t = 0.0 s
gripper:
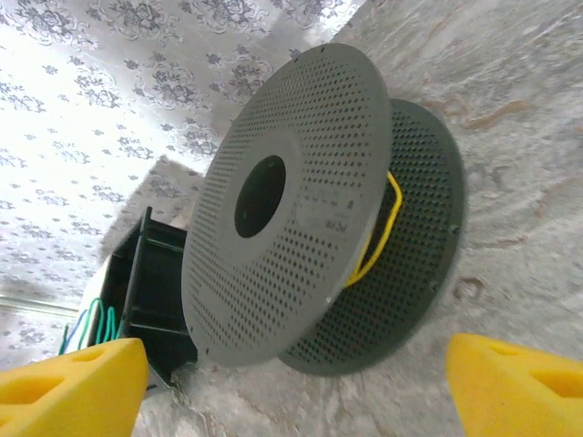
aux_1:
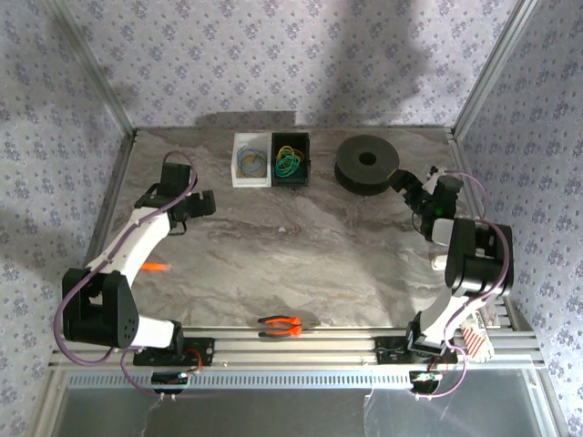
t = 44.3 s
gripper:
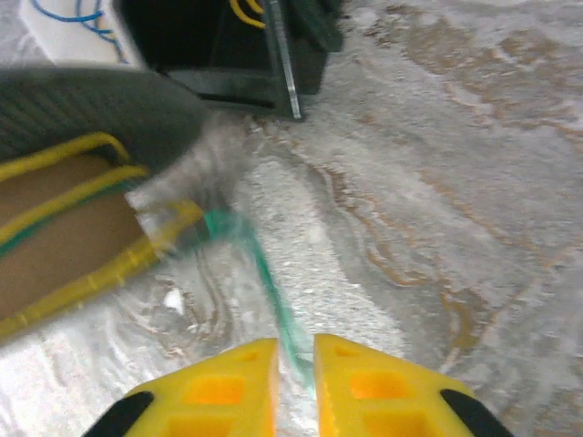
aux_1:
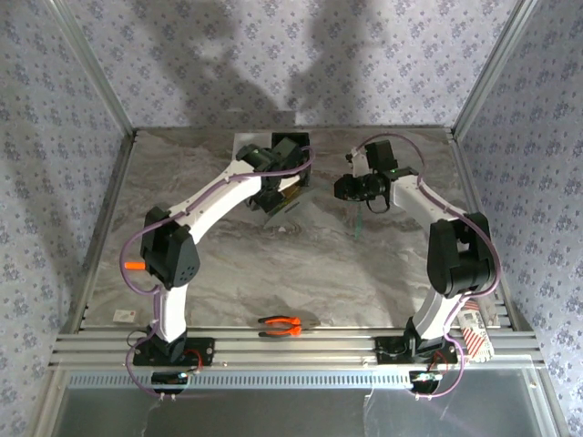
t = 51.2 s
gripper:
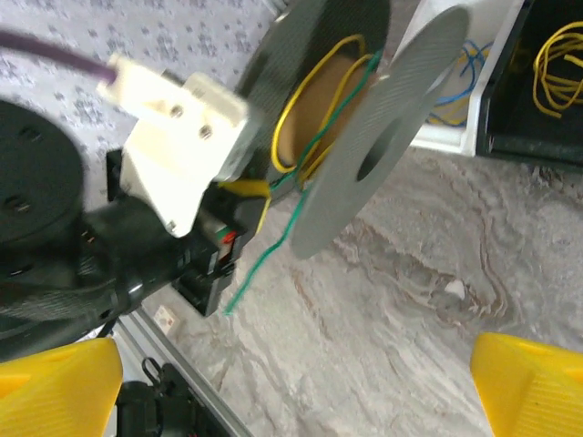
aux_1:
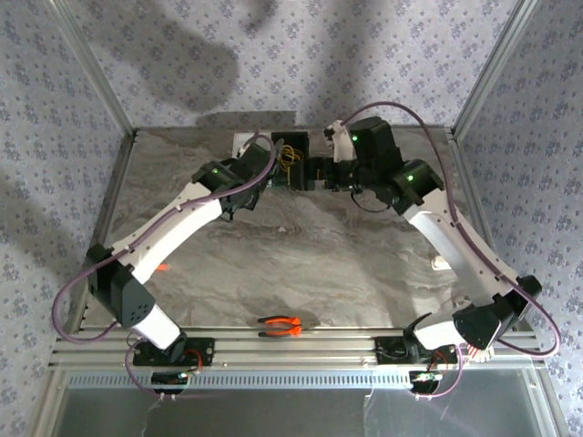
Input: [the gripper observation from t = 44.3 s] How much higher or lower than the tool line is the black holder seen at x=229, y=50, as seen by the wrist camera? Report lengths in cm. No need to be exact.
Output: 7 cm up.
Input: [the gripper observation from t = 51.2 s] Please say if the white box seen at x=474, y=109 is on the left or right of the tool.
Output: Right.
